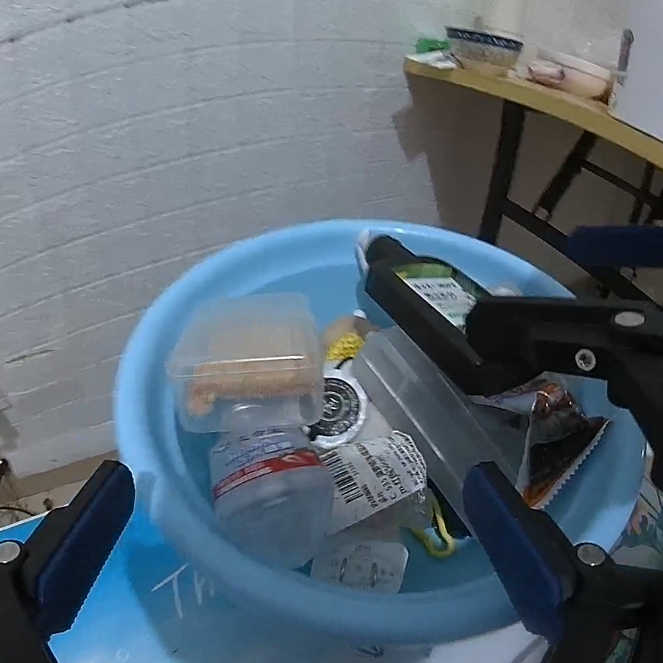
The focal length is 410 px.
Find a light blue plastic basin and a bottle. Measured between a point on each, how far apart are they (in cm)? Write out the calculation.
Light blue plastic basin: pixel (456, 597), depth ≈ 9.8 cm
Bottle: pixel (274, 491), depth ≈ 12.1 cm
Offset across the image ≈ 6.1 cm
Depth offset = 12.1 - 9.8 = 2.3 cm
Distance = sqrt(offset across the image^2 + depth offset^2) = sqrt(6.1^2 + 2.3^2) = 6.5 cm
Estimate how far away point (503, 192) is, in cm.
62.4
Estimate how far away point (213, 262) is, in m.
0.234
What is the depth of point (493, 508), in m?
0.086
